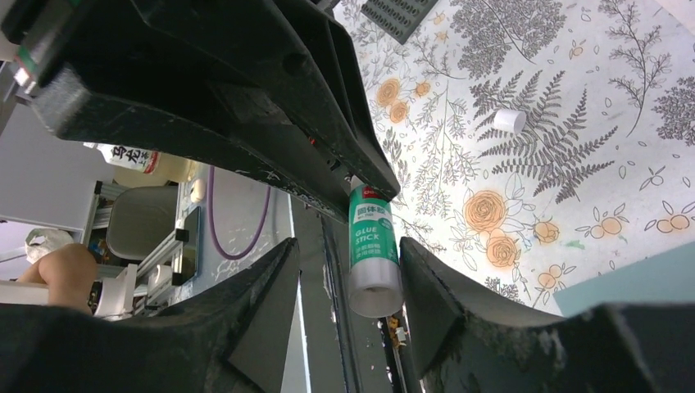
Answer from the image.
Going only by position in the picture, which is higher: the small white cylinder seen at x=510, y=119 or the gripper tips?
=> The small white cylinder seen at x=510, y=119 is higher in the picture.
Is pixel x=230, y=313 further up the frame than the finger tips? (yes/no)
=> No.
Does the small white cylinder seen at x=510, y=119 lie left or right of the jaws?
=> I'm going with right.
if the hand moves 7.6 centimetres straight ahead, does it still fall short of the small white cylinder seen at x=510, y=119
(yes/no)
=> yes
